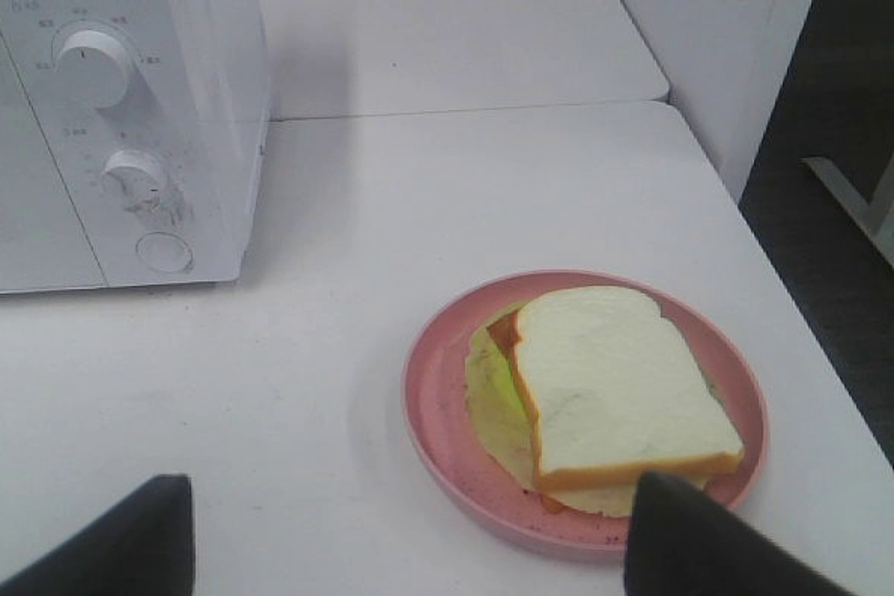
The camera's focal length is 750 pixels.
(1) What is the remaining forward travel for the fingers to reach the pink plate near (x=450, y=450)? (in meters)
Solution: 0.289
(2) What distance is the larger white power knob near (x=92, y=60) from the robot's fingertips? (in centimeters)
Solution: 37.0
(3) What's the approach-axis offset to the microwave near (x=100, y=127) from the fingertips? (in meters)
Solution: 0.361
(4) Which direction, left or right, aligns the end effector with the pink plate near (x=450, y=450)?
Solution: right
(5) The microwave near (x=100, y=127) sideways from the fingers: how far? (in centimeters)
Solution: left 17.6
